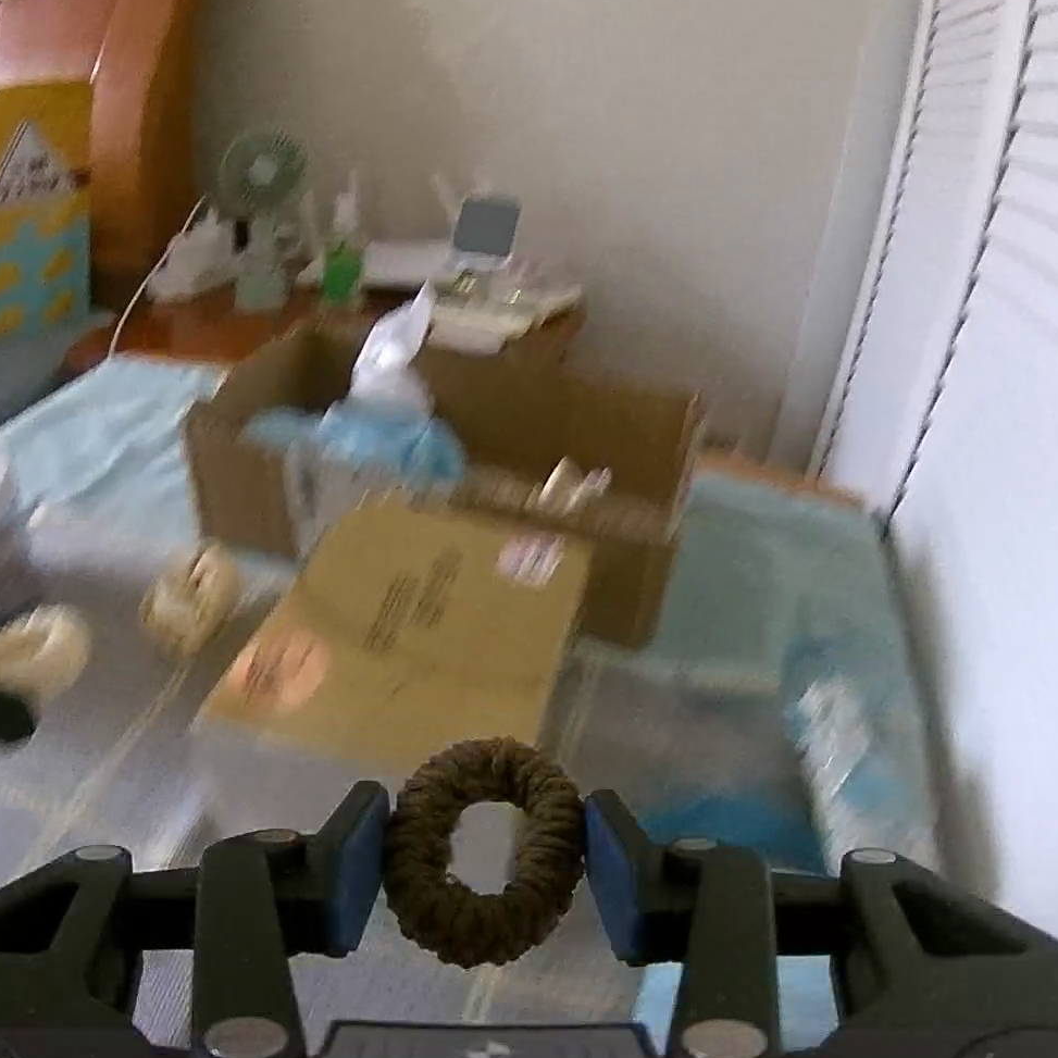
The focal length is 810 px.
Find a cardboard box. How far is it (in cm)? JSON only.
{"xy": [421, 630], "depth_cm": 25.2}
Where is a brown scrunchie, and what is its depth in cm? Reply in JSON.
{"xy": [470, 929], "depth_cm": 12.3}
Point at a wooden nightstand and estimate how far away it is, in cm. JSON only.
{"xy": [198, 331], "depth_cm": 78.3}
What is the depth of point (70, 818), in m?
0.251
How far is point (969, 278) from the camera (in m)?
0.391
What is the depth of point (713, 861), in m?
0.093
